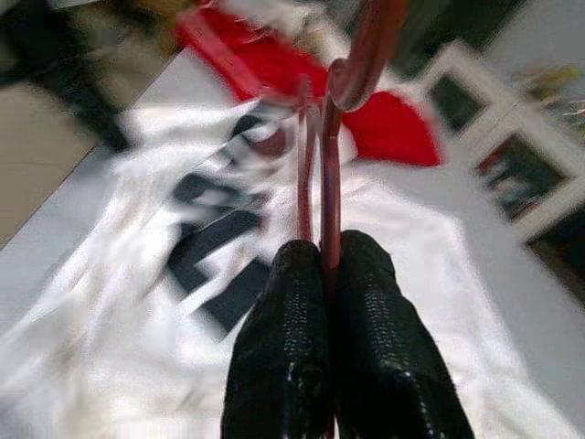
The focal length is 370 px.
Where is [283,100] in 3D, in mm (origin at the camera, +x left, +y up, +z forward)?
(11, 140, 452)

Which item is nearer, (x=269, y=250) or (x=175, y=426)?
(x=175, y=426)

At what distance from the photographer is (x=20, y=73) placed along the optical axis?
0.242 m

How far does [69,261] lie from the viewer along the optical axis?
21.2 centimetres

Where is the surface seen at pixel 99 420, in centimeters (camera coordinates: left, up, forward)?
(8.6, -9.1, 16.6)

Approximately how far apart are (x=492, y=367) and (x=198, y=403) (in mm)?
293

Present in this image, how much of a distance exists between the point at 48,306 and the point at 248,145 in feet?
0.813

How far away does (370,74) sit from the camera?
63 millimetres

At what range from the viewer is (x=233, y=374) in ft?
0.200

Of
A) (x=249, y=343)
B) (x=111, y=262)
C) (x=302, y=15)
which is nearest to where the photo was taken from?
(x=249, y=343)

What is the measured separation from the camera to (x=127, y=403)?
0.175 meters

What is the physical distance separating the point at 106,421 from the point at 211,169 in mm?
214

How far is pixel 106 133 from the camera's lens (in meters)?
0.287

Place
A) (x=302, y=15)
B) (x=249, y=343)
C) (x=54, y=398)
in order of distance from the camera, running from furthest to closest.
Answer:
(x=302, y=15) > (x=54, y=398) > (x=249, y=343)

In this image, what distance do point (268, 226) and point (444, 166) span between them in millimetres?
607

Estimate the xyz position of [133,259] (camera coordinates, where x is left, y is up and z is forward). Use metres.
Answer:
(0.102, -0.028, 0.239)

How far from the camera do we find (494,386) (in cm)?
33.1

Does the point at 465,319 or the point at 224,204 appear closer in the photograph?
the point at 224,204

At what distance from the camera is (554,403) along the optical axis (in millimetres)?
397

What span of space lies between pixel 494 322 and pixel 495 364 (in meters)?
0.086

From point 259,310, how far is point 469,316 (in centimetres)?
41.0

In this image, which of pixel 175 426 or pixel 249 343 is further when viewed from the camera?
pixel 175 426

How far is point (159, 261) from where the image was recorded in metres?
0.247
